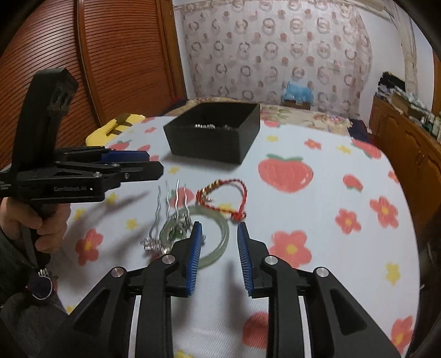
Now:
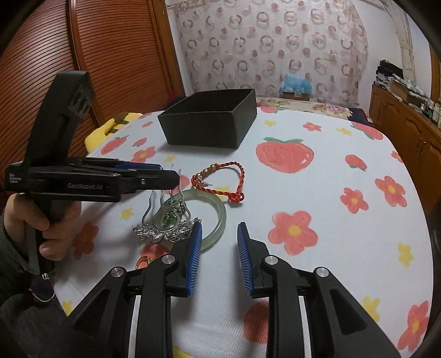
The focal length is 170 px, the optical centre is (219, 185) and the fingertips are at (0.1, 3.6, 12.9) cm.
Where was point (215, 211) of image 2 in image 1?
[219, 227]
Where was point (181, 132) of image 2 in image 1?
[186, 144]
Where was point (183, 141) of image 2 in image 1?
[187, 152]
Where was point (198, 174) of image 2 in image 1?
[202, 190]
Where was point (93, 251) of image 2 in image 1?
[98, 258]
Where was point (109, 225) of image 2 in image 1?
[114, 234]
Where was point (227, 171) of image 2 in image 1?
[230, 189]
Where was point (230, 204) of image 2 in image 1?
[232, 222]
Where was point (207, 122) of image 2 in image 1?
[212, 137]
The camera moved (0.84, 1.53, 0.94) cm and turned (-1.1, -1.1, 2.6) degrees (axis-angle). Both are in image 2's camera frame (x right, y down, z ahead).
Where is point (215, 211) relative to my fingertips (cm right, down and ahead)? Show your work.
In image 1: (219, 227)
Lens distortion: too large to triangulate
Depth by eye: about 16.4 cm
Right of the camera = (x - centre x) * depth / focal length = (215 - 219) * 16.4 / 170 = -0.4 cm
Down from the camera = (y - centre y) * depth / focal length = (211 - 185) * 16.4 / 170 = 2.5 cm
From the fingertips = (right, down, depth) - fingertips = (-0.4, 2.5, 16.4) - (0.1, 3.6, 12.9) = (-0.5, -1.1, 3.5) cm
Between the fingers? no
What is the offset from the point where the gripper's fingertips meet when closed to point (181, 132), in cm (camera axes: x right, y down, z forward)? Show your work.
In image 1: (186, 144)
Lens distortion: too large to triangulate
Depth by eye: about 24.8 cm
Right of the camera: about -5.8 cm
Down from the camera: about -8.1 cm
From the fingertips = (right, down, depth) - fingertips = (-5.8, -8.1, 24.8) - (0.1, 3.6, 12.9) = (-5.9, -11.7, 11.9) cm
Between the fingers? no
